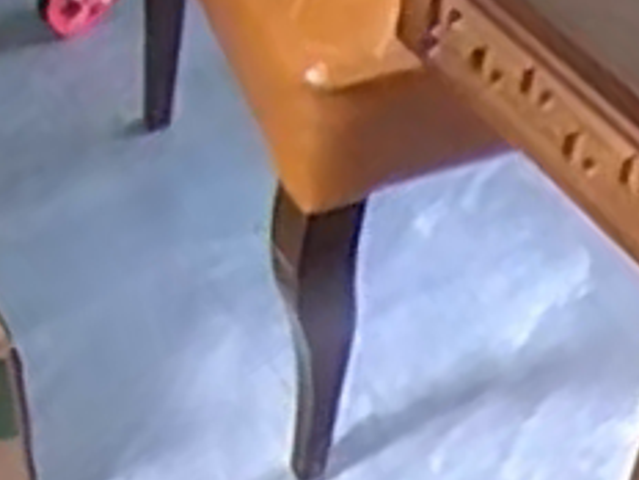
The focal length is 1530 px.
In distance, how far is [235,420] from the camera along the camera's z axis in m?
1.411

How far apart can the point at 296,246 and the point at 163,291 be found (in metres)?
0.374

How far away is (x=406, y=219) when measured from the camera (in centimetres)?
161.8

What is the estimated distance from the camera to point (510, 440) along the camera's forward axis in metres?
1.409

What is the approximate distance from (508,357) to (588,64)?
0.857 m

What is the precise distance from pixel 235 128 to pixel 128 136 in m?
0.124

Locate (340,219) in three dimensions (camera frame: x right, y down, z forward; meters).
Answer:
(0.014, -0.015, 1.125)

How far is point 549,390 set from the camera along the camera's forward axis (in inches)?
57.04

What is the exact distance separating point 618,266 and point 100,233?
56.9 centimetres

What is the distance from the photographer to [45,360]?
57.38 inches

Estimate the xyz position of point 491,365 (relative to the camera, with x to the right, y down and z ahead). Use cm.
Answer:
(15.9, 11.8, 145.8)

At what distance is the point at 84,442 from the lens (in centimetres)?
145.7

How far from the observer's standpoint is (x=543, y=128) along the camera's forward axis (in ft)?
2.242

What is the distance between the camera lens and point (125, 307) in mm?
1476

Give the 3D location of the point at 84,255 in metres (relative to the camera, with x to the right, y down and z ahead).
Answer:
(-0.269, 0.016, 1.745)

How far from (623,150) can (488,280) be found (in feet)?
3.021

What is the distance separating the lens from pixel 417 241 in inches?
63.45

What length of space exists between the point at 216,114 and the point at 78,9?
0.238m
